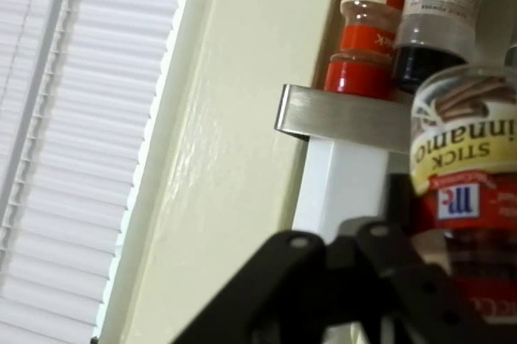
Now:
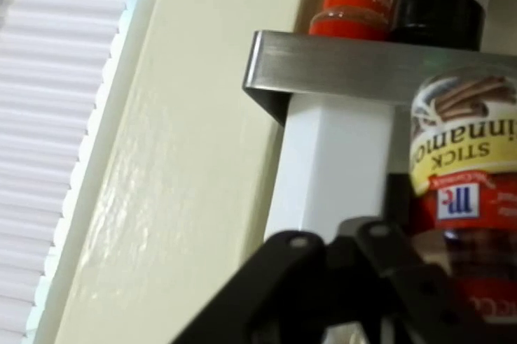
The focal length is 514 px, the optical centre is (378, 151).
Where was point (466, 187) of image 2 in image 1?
moved
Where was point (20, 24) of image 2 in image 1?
[85, 41]
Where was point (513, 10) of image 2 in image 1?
[501, 48]
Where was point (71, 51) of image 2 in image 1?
[129, 63]
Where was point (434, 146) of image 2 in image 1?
moved
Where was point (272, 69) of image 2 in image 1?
[296, 117]
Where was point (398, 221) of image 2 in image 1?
on the gripper
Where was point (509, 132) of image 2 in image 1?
moved
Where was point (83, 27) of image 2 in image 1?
[139, 43]
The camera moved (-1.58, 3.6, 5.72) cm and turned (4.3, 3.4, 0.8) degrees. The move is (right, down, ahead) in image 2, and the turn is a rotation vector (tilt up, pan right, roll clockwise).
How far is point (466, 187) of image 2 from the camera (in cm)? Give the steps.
In image 1: it moved, so can't triangulate
Depth: about 14.2 cm
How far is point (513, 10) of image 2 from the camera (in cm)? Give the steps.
In image 1: (501, 48)
Lens distortion: small
Without the rotation = (501, 48) rotated by (-4.3, -3.4, -0.8) degrees = (467, 87)
Disparity in y = 87 - 10 = 77 px
Pixels from centre = 87 - 151 = -64 px
Depth = (focal length * move down - pixels from centre * move ahead) / disparity = (514 * 3.6 - (-64) * 5.72) / 77 = (1850.4 - (-366.08)) / 77 = 2216.48 / 77 = 28.8 cm
